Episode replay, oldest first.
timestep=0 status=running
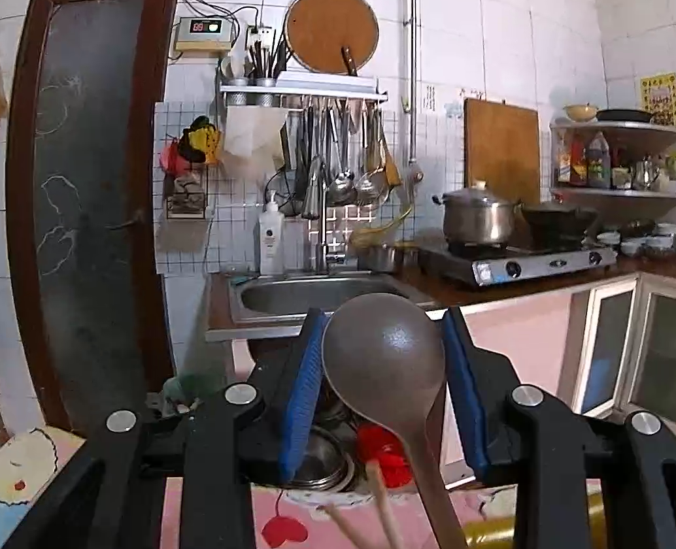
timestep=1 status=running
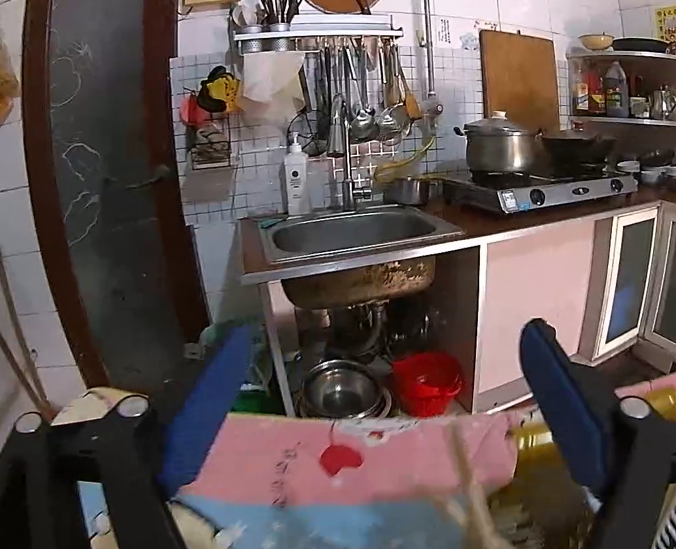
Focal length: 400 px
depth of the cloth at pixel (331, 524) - 0.29 meters
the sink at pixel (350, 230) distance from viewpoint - 1.15 meters
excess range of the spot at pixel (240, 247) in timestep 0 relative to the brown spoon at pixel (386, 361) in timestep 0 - 1.26 meters
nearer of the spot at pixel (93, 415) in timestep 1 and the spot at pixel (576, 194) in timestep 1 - the spot at pixel (93, 415) in timestep 1
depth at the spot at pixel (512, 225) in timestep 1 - 1.04 meters
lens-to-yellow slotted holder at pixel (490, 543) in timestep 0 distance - 0.13 meters
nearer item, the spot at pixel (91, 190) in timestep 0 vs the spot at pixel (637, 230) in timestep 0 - the spot at pixel (91, 190) in timestep 0
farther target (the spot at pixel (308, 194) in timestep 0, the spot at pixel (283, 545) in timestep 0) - the spot at pixel (308, 194) in timestep 0
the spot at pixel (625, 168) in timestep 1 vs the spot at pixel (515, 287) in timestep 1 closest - the spot at pixel (515, 287) in timestep 1
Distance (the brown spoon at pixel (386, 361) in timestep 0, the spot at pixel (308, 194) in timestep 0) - 1.21 meters
